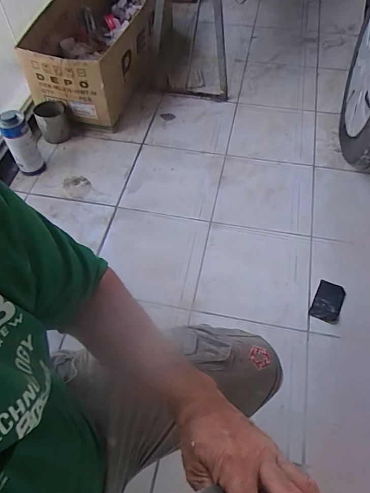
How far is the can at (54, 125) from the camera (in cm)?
136.2
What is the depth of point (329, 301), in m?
1.01
